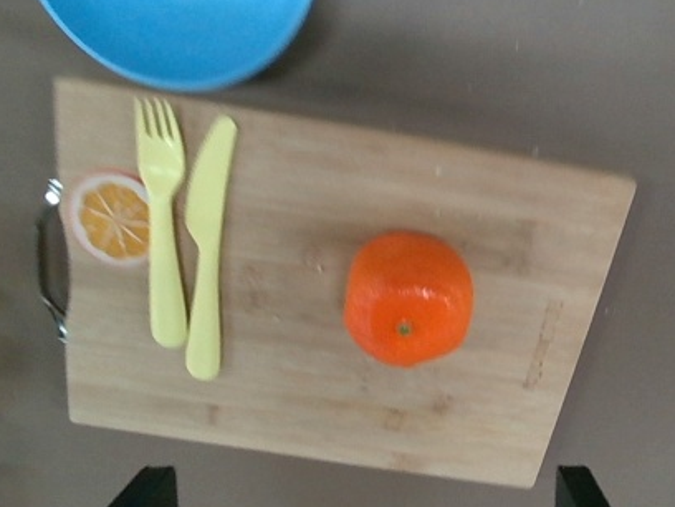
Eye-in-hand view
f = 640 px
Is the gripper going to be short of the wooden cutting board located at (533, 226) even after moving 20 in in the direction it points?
No
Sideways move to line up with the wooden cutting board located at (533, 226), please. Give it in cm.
8.4 cm right, roughly.
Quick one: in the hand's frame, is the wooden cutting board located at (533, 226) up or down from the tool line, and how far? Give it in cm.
In the gripper frame, the vertical correction needed to align with the wooden cutting board located at (533, 226) is 5.0 cm up.
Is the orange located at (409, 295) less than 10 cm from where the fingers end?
No
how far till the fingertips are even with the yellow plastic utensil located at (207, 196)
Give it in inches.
Still 8.3 in.
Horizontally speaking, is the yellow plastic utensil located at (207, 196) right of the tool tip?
No
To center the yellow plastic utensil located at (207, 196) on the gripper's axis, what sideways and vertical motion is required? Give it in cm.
It's 10.6 cm left and 6.8 cm up in the gripper's frame.
